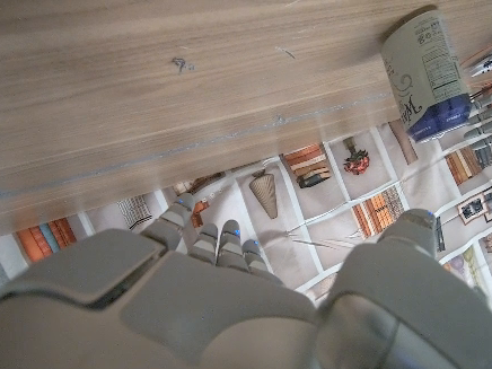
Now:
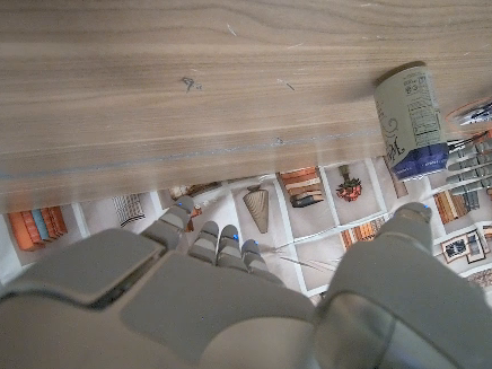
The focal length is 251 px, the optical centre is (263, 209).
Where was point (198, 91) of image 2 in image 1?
[191, 73]
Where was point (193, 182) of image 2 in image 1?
[196, 175]
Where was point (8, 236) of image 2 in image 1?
[20, 254]
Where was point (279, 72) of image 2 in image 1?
[277, 38]
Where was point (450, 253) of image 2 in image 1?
[467, 214]
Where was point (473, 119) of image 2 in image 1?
[485, 67]
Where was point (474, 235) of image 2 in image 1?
[490, 192]
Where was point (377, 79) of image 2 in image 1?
[384, 33]
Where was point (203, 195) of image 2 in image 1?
[208, 188]
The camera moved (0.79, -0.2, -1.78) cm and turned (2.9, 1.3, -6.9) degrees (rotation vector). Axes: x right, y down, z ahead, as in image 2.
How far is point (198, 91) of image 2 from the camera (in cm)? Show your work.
Match in image 1: (191, 73)
Lens distortion: small, but non-square pixels can throw off triangulation
Depth by eye ≈ 25.9 cm
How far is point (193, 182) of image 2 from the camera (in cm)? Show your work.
Match in image 1: (196, 175)
Lens distortion: small
Corrected for the turn = (196, 175) rotated by (-2.9, -1.3, 6.9) degrees = (194, 180)
Disparity in y = 180 - 182 = -2 px, too small to triangulate
Depth by eye ≈ 65.9 cm
